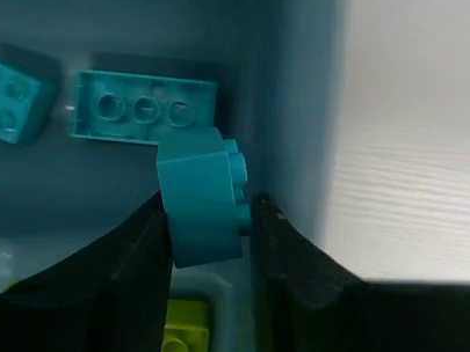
Question: Which way, right or left, would I slide the gripper in a photo edit to move it toward the cyan lego seen at <6, 102>?
Answer: left

Question: If this photo were mirrored horizontally, would the adjoining lime brick seen at <183, 351> appear to the left or right of the cyan lego seen at <6, 102>?
Answer: left

